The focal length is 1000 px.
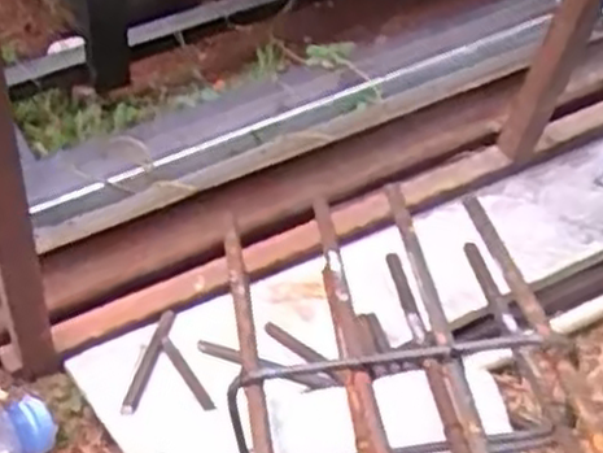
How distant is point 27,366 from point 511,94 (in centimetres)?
74.9

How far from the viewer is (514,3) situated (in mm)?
1758

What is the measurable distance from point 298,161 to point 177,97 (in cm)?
27.3

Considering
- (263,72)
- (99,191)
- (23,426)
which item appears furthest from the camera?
(263,72)

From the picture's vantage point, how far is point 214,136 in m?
1.46

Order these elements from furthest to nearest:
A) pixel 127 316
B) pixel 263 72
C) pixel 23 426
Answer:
1. pixel 263 72
2. pixel 127 316
3. pixel 23 426

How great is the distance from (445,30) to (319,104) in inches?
14.00

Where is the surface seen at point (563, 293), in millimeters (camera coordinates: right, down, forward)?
(307, 79, 1199)

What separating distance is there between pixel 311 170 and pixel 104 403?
1.554 ft

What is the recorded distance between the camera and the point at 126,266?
1.24 metres

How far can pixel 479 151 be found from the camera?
55.28 inches

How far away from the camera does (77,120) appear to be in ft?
5.10

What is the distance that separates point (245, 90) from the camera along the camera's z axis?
62.27 inches

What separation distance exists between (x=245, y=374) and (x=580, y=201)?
0.73 m

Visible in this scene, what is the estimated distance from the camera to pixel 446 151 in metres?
1.43

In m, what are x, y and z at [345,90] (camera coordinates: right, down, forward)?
(0.067, -0.210, 1.551)

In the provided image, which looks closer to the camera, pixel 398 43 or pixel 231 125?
pixel 231 125

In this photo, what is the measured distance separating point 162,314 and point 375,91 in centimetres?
54.3

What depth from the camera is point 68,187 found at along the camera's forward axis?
136.3 centimetres

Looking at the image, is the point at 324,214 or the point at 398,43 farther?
the point at 398,43

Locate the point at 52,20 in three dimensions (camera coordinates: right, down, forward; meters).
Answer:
(-0.466, -0.386, 1.846)

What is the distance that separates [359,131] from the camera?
145.3 cm
